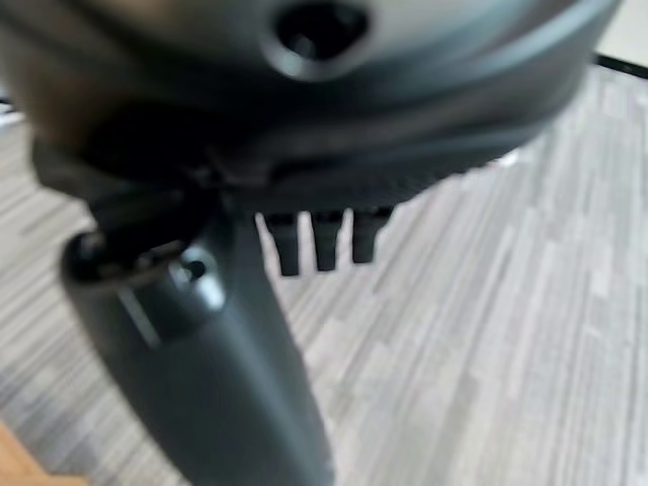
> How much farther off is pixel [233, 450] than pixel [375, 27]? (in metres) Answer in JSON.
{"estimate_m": 0.021}
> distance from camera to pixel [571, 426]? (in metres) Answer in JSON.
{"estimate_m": 0.495}
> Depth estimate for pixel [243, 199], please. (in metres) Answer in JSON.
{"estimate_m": 0.065}
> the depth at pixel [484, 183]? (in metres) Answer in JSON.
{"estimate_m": 0.753}
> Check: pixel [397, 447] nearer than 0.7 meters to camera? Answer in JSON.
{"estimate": true}
